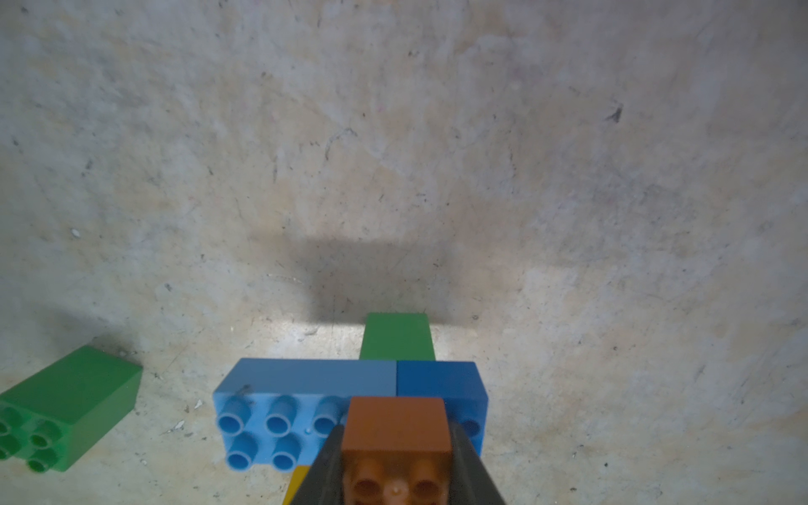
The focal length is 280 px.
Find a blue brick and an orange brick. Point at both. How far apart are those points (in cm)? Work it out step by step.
Blue brick: at (282, 402), depth ≈ 9.2 cm
Orange brick: at (397, 442), depth ≈ 7.6 cm
Offset across the image ≈ 3.8 cm
Depth offset = 9.2 - 7.6 = 1.6 cm
Straight-line distance = √(offset across the image² + depth offset²) = √(3.8² + 1.6²) = 4.1 cm
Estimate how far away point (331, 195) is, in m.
0.123
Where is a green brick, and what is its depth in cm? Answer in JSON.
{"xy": [68, 404], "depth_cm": 13.0}
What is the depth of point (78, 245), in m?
0.131
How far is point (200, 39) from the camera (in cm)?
10.5
